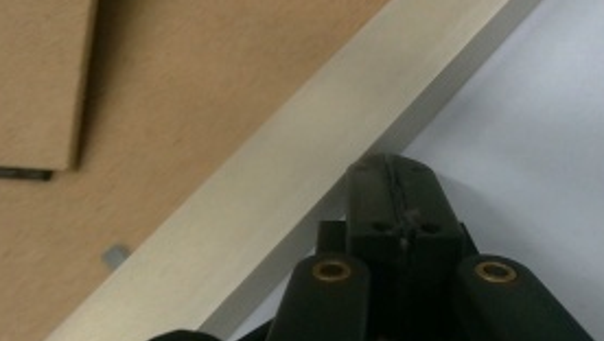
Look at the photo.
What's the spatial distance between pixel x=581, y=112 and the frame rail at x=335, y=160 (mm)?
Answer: About 83 mm.
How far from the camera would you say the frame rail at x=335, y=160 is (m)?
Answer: About 0.123 m.
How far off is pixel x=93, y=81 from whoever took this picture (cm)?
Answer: About 18.4 cm.
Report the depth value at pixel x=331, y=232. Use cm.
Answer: About 9.3 cm.
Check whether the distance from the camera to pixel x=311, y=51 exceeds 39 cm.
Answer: Nope.
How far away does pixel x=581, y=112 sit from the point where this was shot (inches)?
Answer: About 5.6 in.
